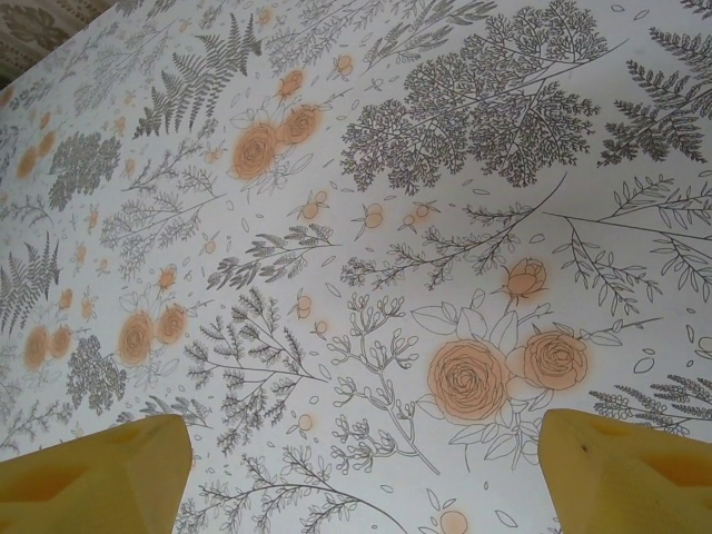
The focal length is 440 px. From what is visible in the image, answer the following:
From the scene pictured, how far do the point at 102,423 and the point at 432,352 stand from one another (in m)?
0.27

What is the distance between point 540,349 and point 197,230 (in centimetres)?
25.4

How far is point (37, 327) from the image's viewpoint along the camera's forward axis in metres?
0.41

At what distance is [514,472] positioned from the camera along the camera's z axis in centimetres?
19.1

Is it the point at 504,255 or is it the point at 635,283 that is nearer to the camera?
the point at 635,283

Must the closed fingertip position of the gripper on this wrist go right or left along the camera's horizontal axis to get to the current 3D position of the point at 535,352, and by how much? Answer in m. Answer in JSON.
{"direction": "right", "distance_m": 0.080}

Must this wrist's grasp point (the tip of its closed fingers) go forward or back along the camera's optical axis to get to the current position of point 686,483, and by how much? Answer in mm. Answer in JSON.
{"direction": "back", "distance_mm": 21}

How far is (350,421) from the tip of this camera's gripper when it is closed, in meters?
0.15

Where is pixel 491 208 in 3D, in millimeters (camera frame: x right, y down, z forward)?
(68, -30, 224)

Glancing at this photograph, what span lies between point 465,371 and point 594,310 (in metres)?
0.06

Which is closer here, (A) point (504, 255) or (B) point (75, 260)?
(A) point (504, 255)

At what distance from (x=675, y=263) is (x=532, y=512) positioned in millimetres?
122

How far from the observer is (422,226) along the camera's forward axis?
0.24 meters

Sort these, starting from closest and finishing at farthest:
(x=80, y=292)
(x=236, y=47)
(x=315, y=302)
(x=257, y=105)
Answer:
(x=315, y=302), (x=257, y=105), (x=236, y=47), (x=80, y=292)

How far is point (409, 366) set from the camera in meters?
0.23

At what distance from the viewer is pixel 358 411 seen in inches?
9.20

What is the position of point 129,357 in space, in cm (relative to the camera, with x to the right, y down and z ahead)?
(-17.9, 7.1, 33.6)

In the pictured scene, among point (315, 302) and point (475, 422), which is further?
point (315, 302)

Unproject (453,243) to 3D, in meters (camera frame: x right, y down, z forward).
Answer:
(0.050, -0.012, 0.230)

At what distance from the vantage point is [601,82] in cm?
21.1

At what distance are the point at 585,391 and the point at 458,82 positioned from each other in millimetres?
177

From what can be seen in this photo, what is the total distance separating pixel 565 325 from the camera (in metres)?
0.20

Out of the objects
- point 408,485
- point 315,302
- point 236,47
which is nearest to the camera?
point 408,485

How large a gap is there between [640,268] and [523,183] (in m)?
0.07

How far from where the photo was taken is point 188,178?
1.152 feet

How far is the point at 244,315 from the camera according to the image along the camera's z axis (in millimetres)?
288

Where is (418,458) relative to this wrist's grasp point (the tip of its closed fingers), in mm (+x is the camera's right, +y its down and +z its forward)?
(28, 59, 119)
